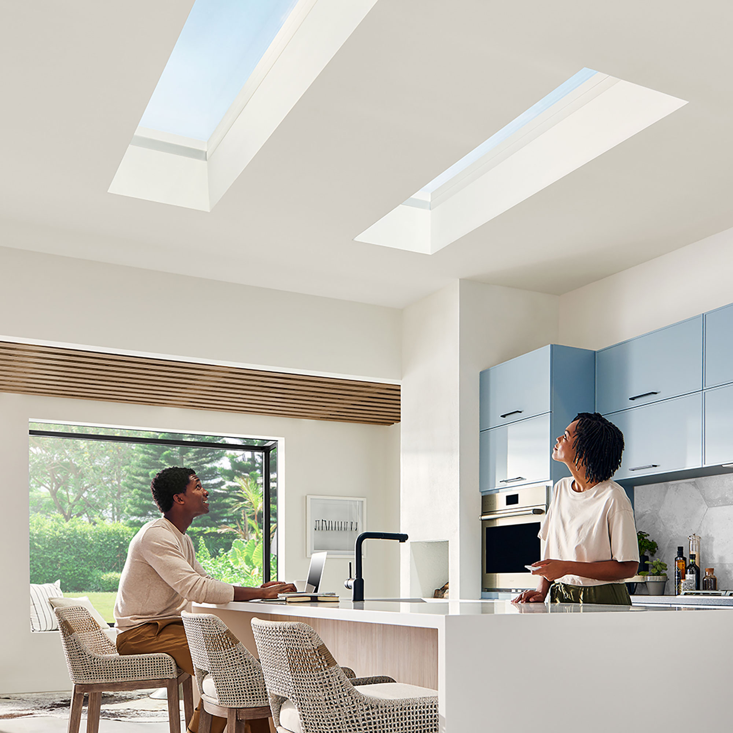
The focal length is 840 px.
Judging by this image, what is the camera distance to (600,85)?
3553 mm

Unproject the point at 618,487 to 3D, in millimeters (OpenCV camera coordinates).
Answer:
(775, 373, 2570)

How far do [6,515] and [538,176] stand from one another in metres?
5.24

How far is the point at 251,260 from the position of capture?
5.04 meters

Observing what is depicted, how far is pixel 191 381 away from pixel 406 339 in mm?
1956

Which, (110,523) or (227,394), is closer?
(227,394)

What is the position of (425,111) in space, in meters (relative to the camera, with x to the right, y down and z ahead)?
(0.24, -1.02, 3.36)

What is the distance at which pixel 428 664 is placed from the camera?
261 cm

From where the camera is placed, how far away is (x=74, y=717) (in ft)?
11.0

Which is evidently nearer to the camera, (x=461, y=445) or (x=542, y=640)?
(x=542, y=640)

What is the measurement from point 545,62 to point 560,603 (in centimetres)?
188

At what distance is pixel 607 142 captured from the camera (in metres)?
3.57

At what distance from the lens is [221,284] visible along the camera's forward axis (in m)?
5.37

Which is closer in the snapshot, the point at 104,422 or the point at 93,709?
the point at 93,709

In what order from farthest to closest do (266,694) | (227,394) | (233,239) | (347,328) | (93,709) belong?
(227,394) → (347,328) → (233,239) → (93,709) → (266,694)

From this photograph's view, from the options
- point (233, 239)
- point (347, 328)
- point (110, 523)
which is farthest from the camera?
point (110, 523)

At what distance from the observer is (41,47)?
299 cm

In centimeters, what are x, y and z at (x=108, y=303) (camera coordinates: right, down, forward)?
(-155, -38, 502)

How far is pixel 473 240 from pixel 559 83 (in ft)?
5.09

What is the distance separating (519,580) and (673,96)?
9.07ft

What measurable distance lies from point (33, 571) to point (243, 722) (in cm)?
1156

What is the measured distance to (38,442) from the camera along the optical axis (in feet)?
45.1

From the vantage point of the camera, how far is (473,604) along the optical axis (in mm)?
2293
